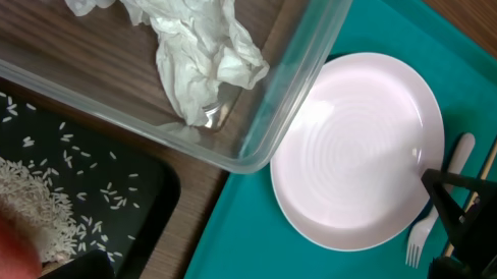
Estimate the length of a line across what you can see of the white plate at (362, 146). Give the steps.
Physical size ~ 19.4 cm
Edges: (315, 243), (411, 68)
Apparent size = sqrt((411 - 315)**2 + (243 - 68)**2) = 200 px
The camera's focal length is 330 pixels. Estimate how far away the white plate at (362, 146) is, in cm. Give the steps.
Depth = focal length * physical size / apparent size = 330 * 19.4 / 200 = 32.0 cm
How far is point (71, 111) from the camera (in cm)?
24.6
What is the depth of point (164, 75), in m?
0.25
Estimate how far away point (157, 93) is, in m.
0.26
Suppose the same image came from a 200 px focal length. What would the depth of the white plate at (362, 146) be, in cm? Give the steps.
Depth = focal length * physical size / apparent size = 200 * 19.4 / 200 = 19.4 cm
